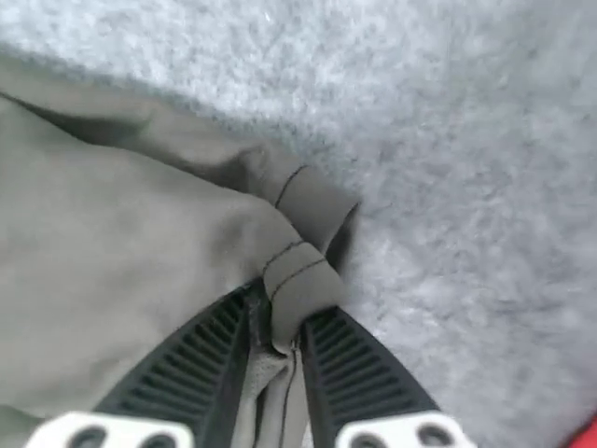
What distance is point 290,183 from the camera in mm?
130

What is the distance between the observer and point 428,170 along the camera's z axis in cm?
14.2

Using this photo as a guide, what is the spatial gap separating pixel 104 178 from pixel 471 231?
12.1cm

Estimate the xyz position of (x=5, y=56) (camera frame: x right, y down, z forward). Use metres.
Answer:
(-0.093, -0.052, 0.129)

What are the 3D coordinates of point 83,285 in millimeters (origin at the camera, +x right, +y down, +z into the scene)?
(-72, 19, 135)

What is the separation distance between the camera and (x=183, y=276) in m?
0.14

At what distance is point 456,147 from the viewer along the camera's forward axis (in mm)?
140

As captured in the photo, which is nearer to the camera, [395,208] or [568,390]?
[395,208]

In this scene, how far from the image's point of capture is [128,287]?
0.446 ft

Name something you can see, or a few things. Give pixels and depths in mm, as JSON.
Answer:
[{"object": "olive shirt", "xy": [122, 253], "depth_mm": 132}]

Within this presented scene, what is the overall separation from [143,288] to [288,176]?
6.0 cm

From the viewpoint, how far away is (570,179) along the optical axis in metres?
0.14

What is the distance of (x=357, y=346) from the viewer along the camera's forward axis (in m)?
0.10

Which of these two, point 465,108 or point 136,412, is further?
point 465,108

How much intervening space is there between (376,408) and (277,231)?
2.38 inches

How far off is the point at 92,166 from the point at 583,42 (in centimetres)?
15.4

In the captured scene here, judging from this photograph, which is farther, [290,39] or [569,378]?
[569,378]

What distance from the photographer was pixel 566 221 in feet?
0.48
